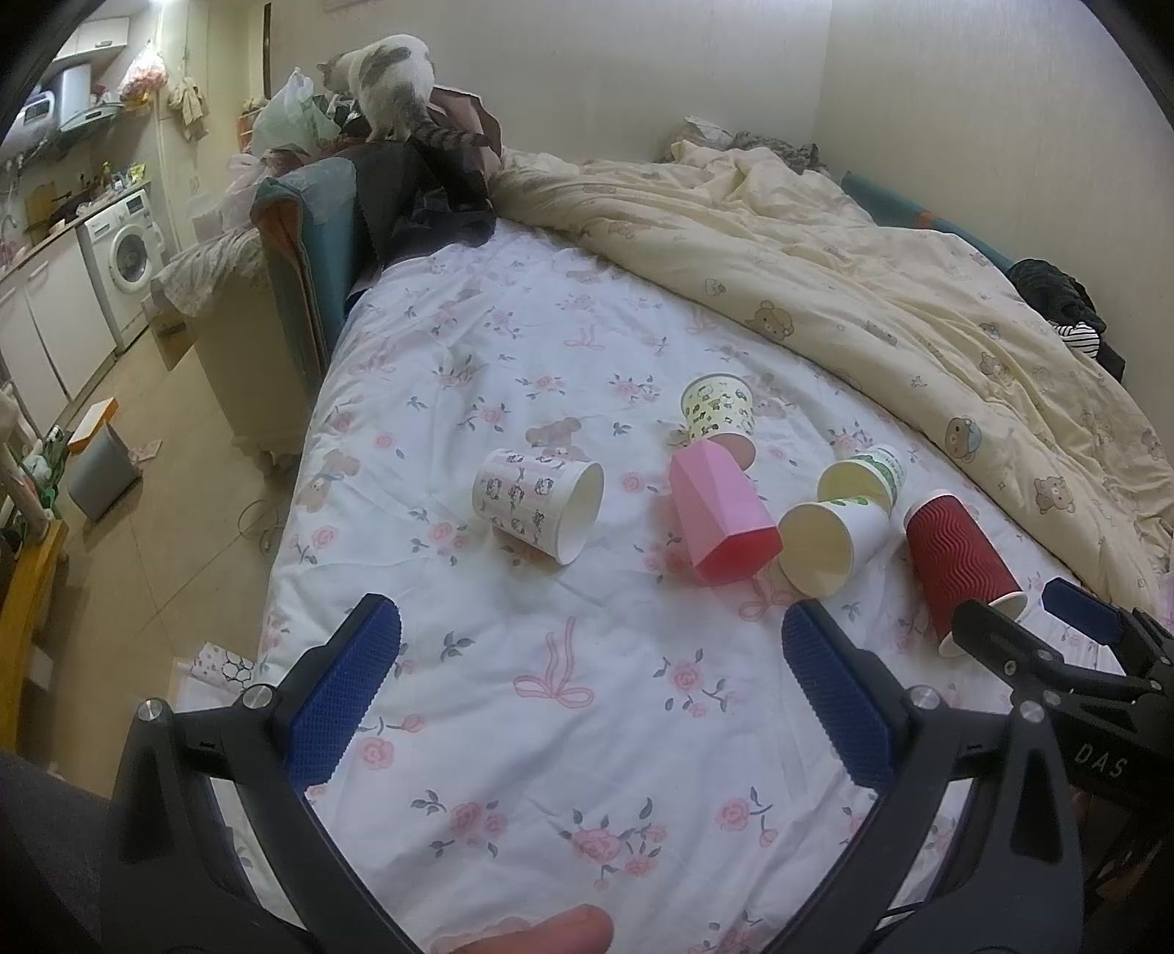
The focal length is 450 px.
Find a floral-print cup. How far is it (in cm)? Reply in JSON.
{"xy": [544, 501], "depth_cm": 27.7}
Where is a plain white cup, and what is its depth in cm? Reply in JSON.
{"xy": [829, 538], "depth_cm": 28.0}
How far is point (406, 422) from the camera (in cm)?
38.0
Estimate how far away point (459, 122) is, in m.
0.918
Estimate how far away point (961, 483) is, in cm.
39.1
